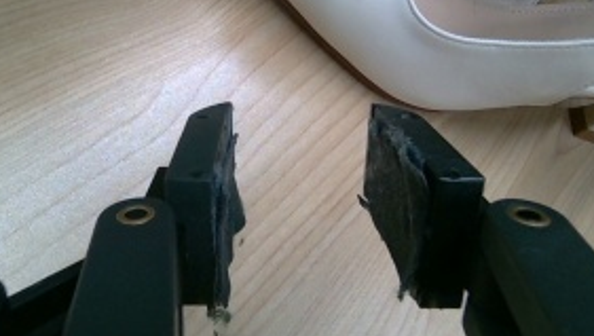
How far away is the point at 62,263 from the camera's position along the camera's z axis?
12.6 cm

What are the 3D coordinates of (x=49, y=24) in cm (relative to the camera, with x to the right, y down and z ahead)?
(-8.3, -4.8, 14.4)

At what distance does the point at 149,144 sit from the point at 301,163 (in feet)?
0.179

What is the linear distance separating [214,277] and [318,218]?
8.9 cm

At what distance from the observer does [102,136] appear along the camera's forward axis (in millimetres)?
141

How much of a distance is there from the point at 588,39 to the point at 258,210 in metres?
0.125

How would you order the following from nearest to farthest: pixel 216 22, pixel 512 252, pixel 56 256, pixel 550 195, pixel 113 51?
1. pixel 512 252
2. pixel 56 256
3. pixel 113 51
4. pixel 216 22
5. pixel 550 195

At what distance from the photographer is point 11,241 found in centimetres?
12.2

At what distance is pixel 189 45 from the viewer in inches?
6.43

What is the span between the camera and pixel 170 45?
0.525ft

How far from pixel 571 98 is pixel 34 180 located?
18.5 cm

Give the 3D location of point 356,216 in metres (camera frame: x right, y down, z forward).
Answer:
(0.021, 0.017, 0.172)

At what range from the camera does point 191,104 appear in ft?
0.516

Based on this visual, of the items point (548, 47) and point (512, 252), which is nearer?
point (512, 252)

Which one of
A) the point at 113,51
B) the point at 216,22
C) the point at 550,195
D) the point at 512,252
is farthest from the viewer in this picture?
the point at 550,195

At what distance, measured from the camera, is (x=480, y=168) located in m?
0.205

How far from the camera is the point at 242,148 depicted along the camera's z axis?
160 mm

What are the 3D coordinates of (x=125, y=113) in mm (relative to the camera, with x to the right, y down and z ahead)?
(-57, -18, 146)

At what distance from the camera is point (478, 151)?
20.8cm

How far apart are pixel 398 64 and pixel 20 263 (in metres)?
0.140

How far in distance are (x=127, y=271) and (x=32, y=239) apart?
84mm

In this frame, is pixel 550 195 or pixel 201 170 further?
pixel 550 195

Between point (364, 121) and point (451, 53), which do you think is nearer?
point (451, 53)
